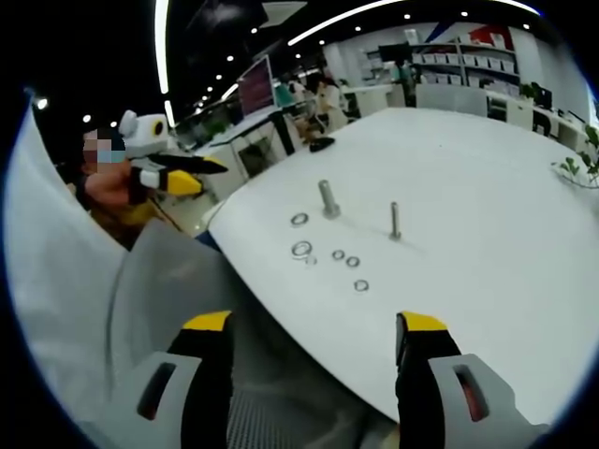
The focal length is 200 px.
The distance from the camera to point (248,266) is 0.330 m.
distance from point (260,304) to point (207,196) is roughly 3.398 m
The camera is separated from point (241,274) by 0.321 m.
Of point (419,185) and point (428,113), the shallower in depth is point (419,185).
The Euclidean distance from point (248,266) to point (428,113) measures 1.045 m.
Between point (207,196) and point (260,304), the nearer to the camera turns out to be point (260,304).
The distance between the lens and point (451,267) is 0.201 m.
